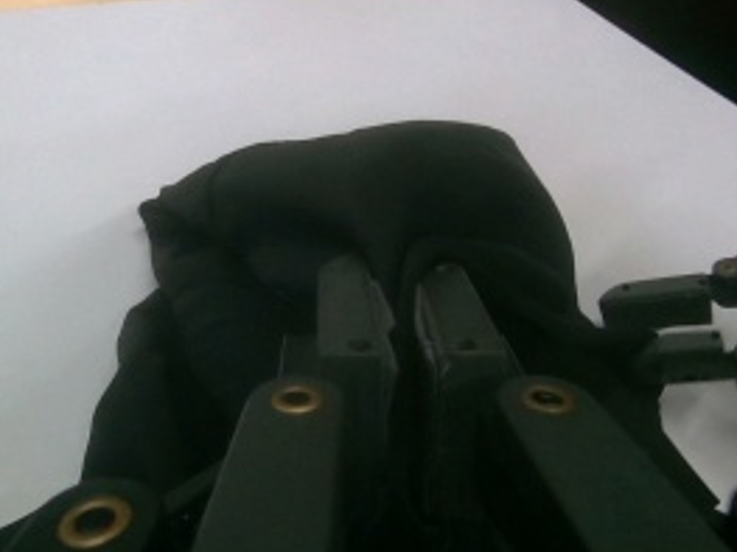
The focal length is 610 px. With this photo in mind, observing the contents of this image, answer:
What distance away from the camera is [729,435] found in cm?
25.5

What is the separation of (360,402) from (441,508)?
2.0 cm

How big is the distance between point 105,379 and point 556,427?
15.6 centimetres

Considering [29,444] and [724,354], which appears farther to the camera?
[724,354]

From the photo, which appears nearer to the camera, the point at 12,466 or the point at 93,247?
the point at 12,466

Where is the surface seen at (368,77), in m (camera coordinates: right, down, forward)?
(0.000, -0.114, 0.348)

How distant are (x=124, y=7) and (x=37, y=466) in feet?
0.846

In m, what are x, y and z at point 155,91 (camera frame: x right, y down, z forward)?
(-0.102, -0.088, 0.282)

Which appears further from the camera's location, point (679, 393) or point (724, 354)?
point (679, 393)

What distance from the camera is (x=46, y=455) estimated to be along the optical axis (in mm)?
166

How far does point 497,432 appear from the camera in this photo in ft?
0.238

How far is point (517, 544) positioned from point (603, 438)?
0.015 metres

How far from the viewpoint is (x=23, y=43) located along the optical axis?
27.5 centimetres

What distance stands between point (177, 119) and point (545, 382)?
24.2cm

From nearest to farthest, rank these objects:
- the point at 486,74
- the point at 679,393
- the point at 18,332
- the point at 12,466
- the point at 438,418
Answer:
the point at 438,418, the point at 12,466, the point at 18,332, the point at 679,393, the point at 486,74

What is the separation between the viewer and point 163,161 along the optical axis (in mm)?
254

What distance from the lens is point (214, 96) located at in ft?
0.961

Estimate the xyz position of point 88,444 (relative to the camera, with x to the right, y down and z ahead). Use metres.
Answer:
(-0.078, 0.047, 0.164)

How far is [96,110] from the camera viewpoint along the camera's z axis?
10.30 inches

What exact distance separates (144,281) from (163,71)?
13.3 centimetres

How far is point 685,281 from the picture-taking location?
0.805 ft

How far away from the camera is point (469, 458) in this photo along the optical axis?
0.271 feet

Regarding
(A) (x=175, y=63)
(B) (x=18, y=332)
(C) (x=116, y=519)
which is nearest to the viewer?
(C) (x=116, y=519)
